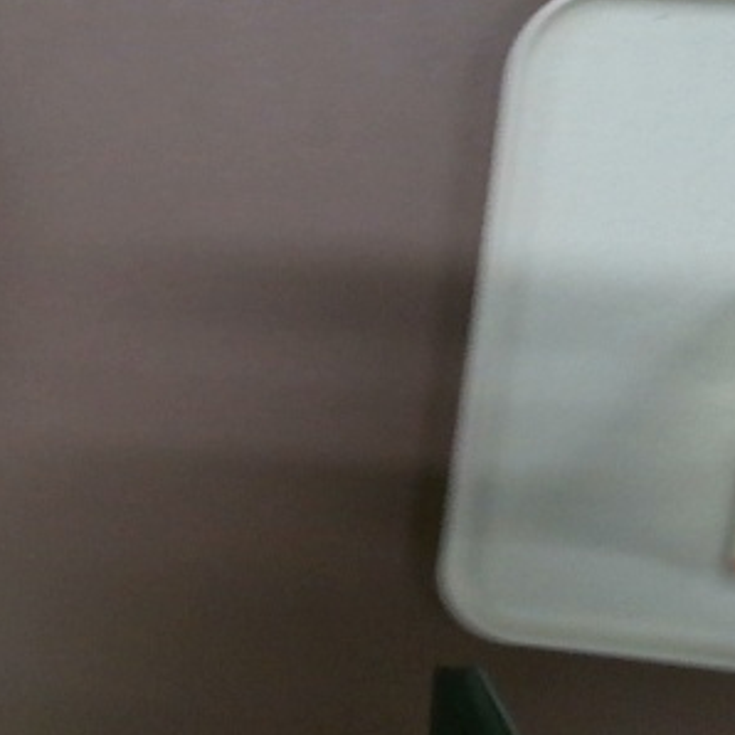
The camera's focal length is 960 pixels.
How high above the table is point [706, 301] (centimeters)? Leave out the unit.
0.0

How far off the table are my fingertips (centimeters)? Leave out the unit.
24.3

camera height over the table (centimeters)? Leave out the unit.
38.1

